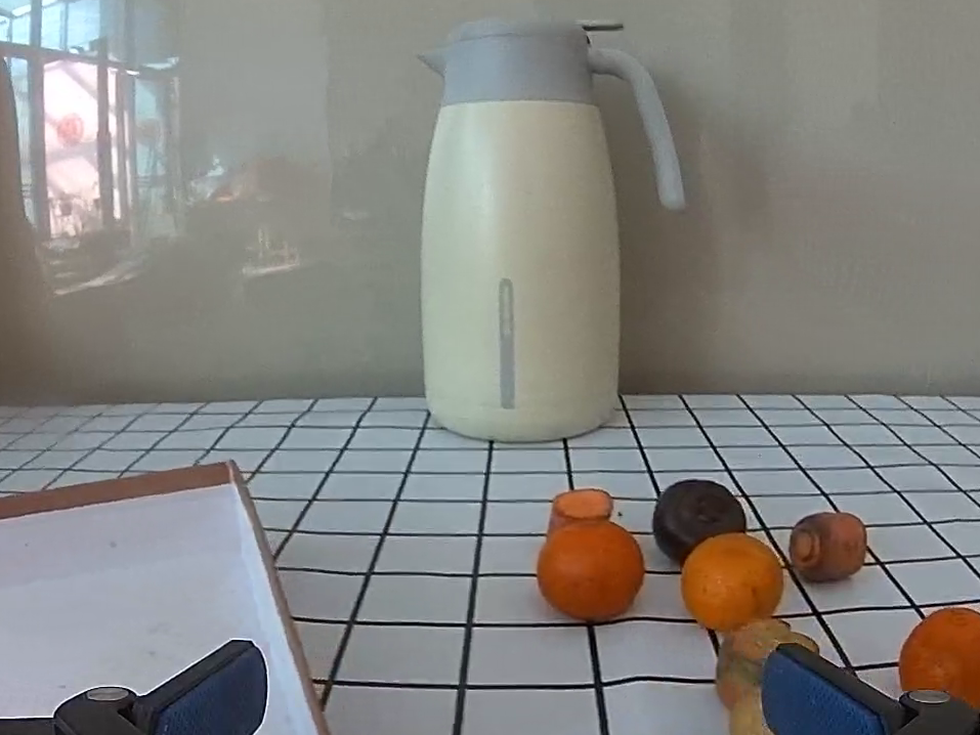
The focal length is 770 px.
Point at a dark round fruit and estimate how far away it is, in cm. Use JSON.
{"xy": [695, 508], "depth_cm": 32.7}
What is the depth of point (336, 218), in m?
0.572
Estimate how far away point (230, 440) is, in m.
0.493
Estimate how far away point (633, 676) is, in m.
0.259
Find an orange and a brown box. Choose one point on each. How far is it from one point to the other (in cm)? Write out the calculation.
Orange: pixel (729, 577), depth ≈ 26.9 cm
Brown box: pixel (17, 605), depth ≈ 28.1 cm
Gap in the image plane ≈ 29.7 cm
Depth gap = 28.1 - 26.9 = 1.2 cm
Straight-line distance = √(gap in the image plane² + depth gap²) = √(29.7² + 1.2²) = 29.7 cm
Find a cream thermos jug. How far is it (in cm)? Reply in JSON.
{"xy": [518, 245], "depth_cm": 44.1}
